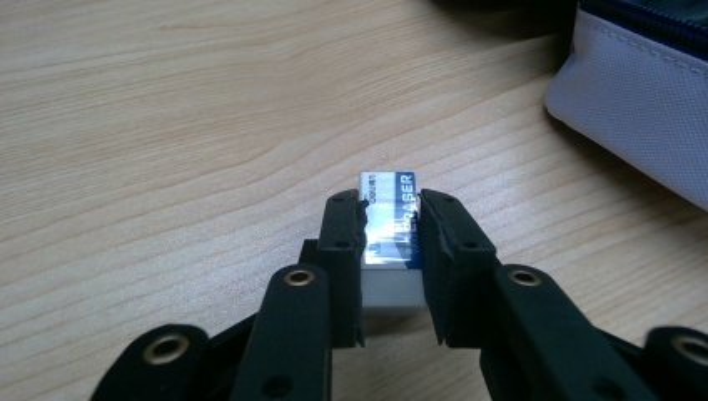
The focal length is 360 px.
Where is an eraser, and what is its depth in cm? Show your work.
Position in the image: (391, 278)
Endpoints: (384, 173), (394, 313)
Size in pixels = √((394 − 384)² + (313 − 173)²) = 140 px
Physical size ≈ 3.8 cm
Depth = focal length × physical size ÷ size in pixels = 360 × 3.8 ÷ 140 = 9.8 cm
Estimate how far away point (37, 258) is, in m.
0.114
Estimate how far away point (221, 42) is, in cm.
17.0
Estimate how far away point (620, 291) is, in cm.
10.6
